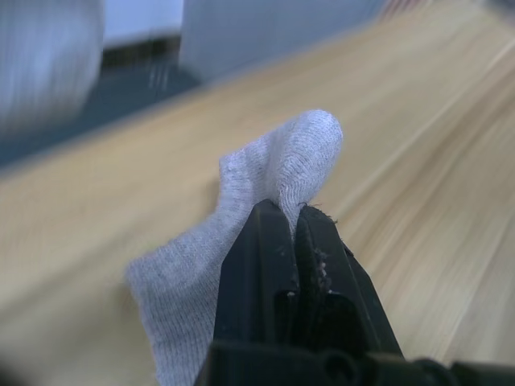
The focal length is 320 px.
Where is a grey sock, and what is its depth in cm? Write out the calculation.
Pixel: (283, 168)
Edge pixels: (150, 340), (300, 115)
Apparent span = √((300 - 150)² + (340 - 115)²) = 270 px
Physical span ≈ 8.3 cm
Distance from the camera = focal length · physical span / apparent span = 320 · 8.3 / 270 = 9.8 cm
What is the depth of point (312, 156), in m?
0.096
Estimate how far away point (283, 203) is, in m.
0.086
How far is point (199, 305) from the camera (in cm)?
8.7
